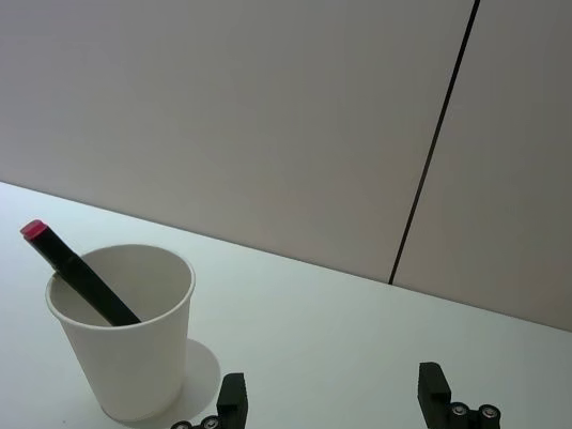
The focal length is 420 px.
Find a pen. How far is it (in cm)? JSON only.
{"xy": [80, 273], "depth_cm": 27.3}
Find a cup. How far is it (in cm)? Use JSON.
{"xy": [127, 354], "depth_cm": 26.0}
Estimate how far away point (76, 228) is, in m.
0.500
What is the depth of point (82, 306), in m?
0.291
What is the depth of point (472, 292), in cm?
48.4
